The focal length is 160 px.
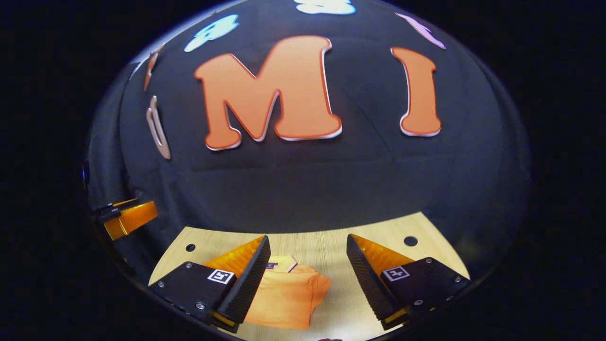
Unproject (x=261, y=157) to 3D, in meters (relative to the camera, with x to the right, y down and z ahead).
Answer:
(-0.108, -0.050, 0.371)

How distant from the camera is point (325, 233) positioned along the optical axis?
1.687 ft

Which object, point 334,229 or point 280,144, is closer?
point 280,144

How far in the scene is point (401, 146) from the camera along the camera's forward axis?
1.126ft

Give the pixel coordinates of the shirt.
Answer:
(288, 296)

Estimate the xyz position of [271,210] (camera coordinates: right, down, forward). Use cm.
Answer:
(-10.5, 13.1, 47.3)

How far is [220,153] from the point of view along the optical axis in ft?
1.197

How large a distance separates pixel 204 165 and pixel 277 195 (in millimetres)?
248

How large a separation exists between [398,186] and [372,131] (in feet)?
0.745

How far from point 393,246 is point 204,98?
2.440 ft

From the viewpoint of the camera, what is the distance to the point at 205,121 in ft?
1.037

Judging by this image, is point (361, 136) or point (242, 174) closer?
point (361, 136)

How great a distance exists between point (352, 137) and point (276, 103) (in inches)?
7.75

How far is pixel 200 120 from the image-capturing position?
31.4 centimetres

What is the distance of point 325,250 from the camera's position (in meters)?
0.432

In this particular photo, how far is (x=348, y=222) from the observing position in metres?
0.507

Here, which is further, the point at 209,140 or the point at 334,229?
the point at 334,229

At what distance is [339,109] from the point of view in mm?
305
